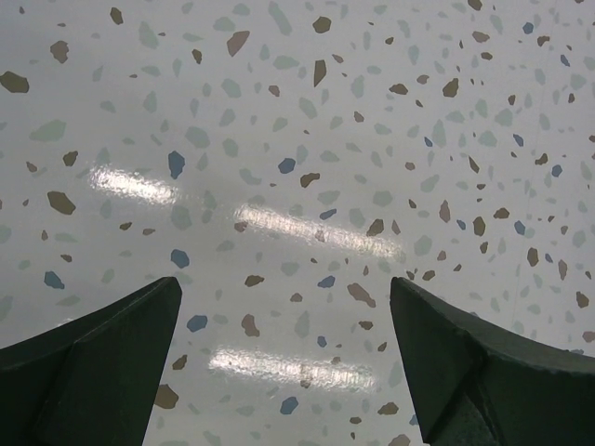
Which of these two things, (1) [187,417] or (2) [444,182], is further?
(2) [444,182]

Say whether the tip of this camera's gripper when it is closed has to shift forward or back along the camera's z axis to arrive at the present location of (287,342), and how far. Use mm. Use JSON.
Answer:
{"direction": "forward", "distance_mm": 146}

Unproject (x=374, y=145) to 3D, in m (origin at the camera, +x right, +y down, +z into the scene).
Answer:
(0.064, -0.073, 0.328)

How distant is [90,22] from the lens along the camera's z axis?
0.897ft

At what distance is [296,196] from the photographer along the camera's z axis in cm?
30.5

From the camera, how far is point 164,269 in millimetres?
274

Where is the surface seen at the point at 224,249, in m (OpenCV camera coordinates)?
(-0.062, 0.019, 0.286)

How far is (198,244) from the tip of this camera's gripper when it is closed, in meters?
0.153

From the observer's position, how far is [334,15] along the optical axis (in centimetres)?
32.7

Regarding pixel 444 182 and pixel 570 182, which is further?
pixel 570 182

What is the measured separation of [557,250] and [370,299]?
21.8 cm

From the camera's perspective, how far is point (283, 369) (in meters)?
0.291

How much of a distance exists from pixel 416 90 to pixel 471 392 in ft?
1.050

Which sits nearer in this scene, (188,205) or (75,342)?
(75,342)

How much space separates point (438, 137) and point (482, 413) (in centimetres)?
31.1

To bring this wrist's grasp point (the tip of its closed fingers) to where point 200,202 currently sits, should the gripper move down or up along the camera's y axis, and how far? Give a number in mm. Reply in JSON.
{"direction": "up", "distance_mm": 43}

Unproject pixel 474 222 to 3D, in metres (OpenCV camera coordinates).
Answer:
(0.166, -0.003, 0.349)

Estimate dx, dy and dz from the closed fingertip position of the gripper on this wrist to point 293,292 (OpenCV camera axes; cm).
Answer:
(0.0, 3.0, 15.0)

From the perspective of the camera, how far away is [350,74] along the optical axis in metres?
0.327

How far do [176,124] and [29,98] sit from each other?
0.102m

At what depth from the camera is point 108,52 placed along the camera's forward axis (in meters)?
0.275

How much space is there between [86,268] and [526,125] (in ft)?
1.408

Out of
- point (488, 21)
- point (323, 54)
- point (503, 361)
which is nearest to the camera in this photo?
point (503, 361)

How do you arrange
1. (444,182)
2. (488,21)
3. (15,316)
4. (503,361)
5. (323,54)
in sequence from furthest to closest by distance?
(488,21)
(444,182)
(323,54)
(15,316)
(503,361)

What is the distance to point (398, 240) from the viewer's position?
0.327m

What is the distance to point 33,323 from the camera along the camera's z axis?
249 millimetres

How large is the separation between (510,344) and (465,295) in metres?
0.284
